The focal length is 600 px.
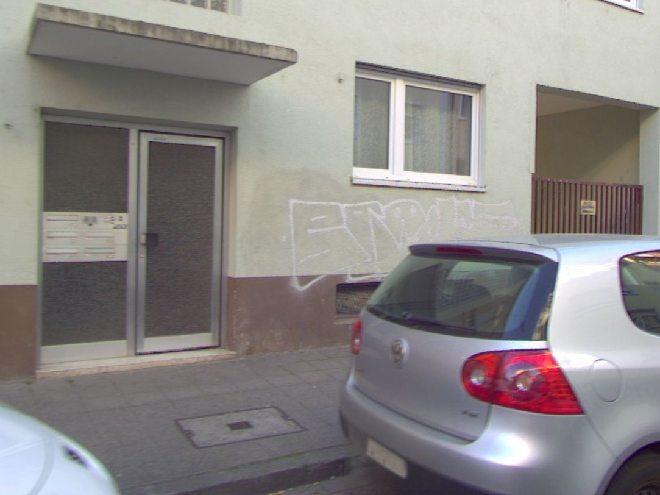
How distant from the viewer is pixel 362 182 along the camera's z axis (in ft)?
21.7

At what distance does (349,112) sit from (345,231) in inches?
51.1

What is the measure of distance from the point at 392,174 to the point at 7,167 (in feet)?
13.2

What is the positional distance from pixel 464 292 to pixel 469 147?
4.96 metres

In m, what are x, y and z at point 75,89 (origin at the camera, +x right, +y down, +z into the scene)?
(-2.18, -1.30, 5.05)

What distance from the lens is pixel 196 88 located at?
18.4 feet

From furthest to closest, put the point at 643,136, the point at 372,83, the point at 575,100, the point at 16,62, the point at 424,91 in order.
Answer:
the point at 575,100
the point at 643,136
the point at 424,91
the point at 372,83
the point at 16,62

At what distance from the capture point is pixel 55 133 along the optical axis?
5241 millimetres

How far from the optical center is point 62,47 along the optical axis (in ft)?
16.1

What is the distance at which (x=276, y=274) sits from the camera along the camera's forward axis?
6.16 metres

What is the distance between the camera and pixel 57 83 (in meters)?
4.97

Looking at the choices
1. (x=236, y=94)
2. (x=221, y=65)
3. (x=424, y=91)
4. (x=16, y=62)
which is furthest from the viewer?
(x=424, y=91)

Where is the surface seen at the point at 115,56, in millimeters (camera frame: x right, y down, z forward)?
(-1879, -1602, 5145)

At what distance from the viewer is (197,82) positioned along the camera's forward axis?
221 inches

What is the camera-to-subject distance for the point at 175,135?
5.73 meters

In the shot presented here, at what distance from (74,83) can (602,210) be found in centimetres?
890

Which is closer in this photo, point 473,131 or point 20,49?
point 20,49

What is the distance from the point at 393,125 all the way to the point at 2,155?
13.4 feet

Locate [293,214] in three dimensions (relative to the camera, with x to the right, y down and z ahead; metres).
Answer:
(-0.39, -0.33, 6.22)

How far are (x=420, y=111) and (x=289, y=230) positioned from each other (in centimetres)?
261

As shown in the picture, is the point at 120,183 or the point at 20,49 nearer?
the point at 20,49

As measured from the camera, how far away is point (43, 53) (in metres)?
4.93
